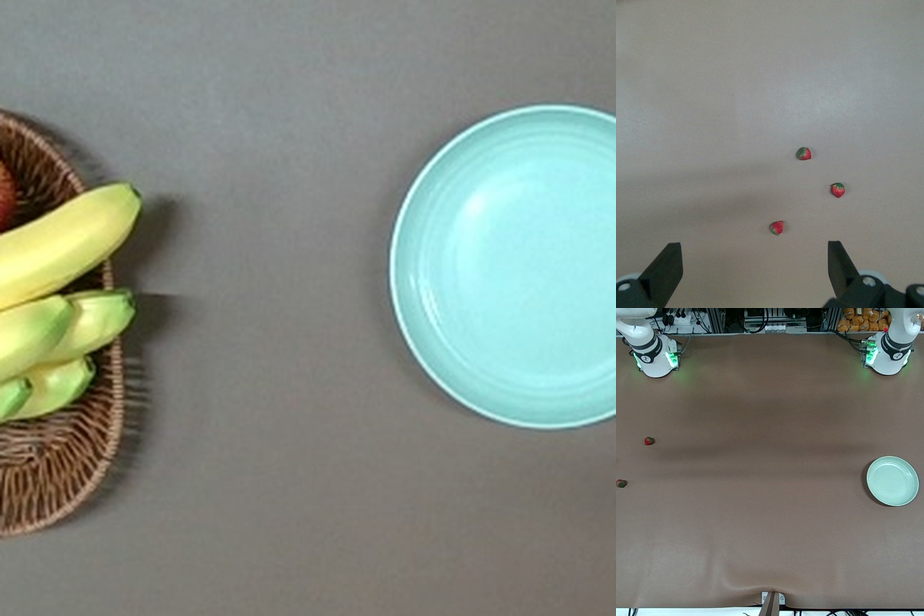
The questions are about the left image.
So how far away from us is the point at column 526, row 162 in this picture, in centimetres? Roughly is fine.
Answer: 59 cm
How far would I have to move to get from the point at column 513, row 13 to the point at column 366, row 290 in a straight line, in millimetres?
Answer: 196 mm
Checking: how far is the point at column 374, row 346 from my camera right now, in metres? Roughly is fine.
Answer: 0.63 m
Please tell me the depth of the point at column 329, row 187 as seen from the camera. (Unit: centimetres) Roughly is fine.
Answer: 63 cm
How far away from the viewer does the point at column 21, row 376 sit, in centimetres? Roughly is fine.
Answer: 60 cm
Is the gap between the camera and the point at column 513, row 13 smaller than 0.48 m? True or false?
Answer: false
